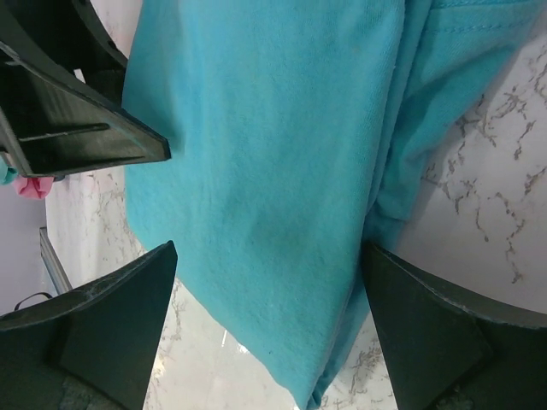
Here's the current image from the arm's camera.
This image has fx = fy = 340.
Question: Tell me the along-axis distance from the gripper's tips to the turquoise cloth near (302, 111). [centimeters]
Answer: Roughly 3.3 cm

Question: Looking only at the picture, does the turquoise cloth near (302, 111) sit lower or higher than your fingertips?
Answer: Higher

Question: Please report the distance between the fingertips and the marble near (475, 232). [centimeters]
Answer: Roughly 8.2 cm

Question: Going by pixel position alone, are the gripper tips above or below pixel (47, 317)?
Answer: Above

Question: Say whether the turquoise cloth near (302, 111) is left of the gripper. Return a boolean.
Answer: False

